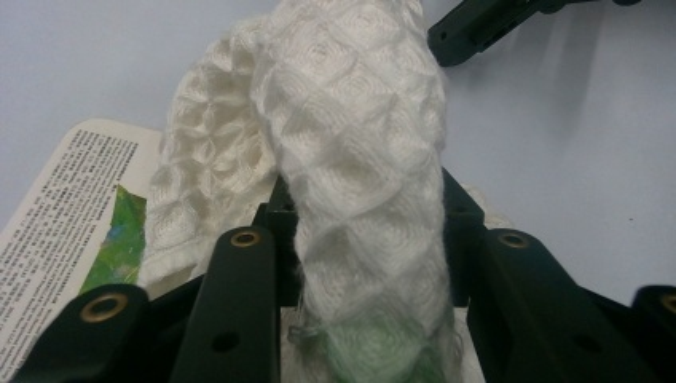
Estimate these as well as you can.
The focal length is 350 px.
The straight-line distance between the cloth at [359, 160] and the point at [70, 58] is 148 mm.
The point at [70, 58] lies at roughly 143 mm from the camera.
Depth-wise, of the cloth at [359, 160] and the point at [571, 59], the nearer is the cloth at [359, 160].
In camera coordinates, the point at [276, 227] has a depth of 79 mm.
